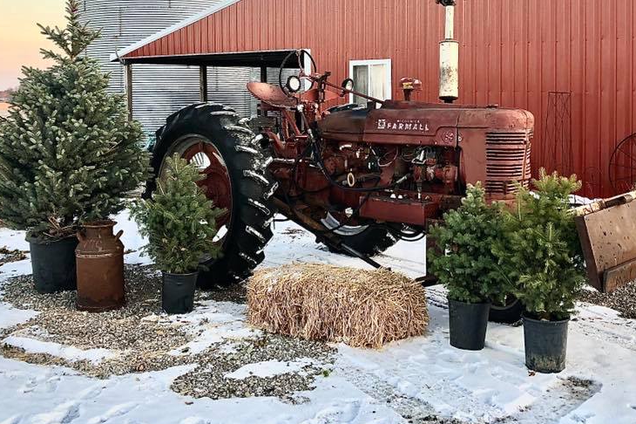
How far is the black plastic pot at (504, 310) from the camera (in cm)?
494.9
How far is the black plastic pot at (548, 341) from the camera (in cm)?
400.8
